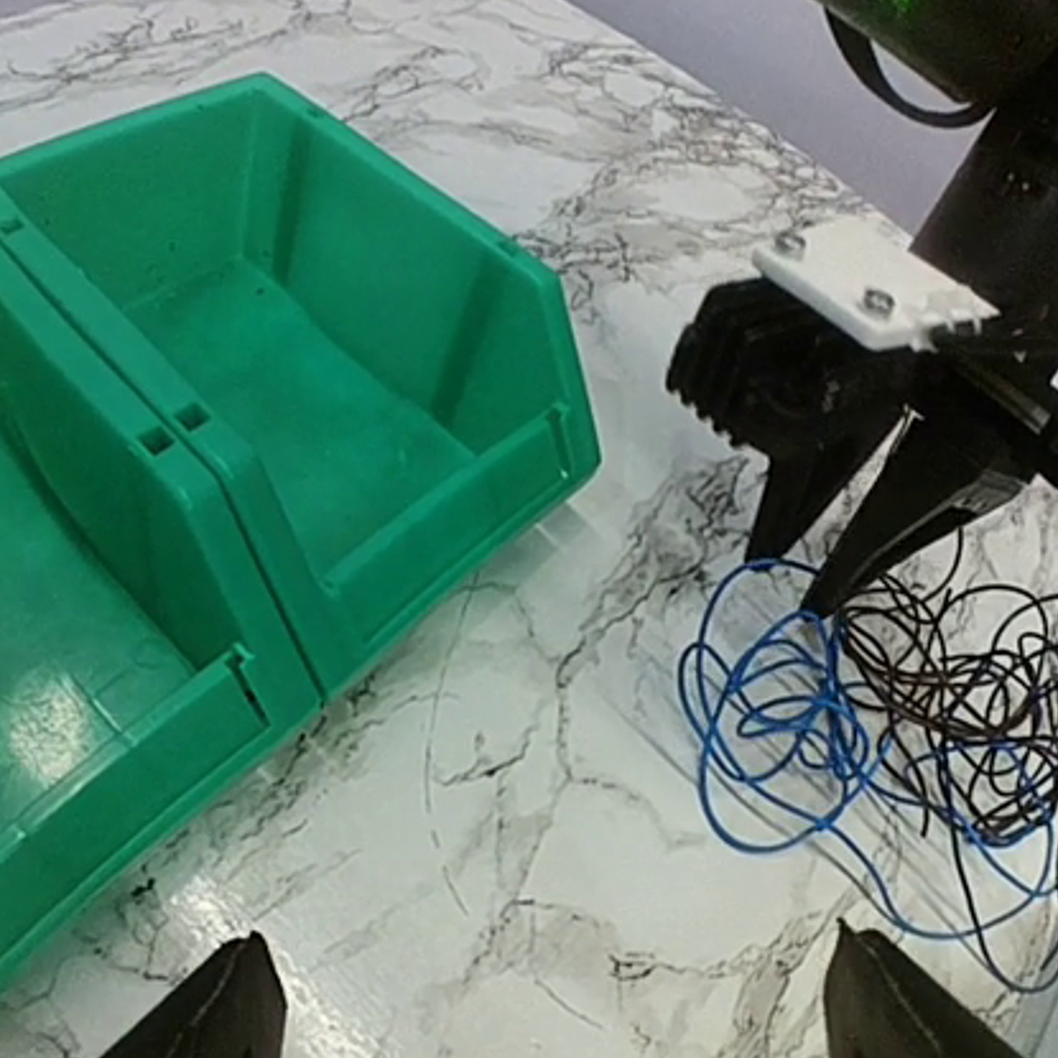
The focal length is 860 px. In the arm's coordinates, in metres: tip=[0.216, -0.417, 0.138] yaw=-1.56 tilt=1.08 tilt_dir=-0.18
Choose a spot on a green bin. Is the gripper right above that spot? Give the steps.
Green bin: at (322, 325)
Where the gripper would land: (394, 1028)
Gap right in the picture ≈ -0.047 m
Gap up in the picture ≈ 0.232 m
Picture right, in the arm's axes = (cos(yaw), sin(yaw)) = (cos(-1.56), sin(-1.56)) = (0.011, -1.000)
Picture up, in the arm's axes = (-sin(yaw), cos(yaw)) = (1.000, 0.011)
Move = gap right × picture right + gap up × picture up = -0.047 × (0.011, -1.000) + 0.232 × (1.000, 0.011) = (0.231, 0.050) m
Goal = tip + move = (0.216, -0.417) + (0.231, 0.050) = (0.447, -0.367) m
Length of the move = √(0.231² + 0.050²) = 0.236 m
Lined up (within 0.02 m)? 0.236 ≥ 0.02, so no
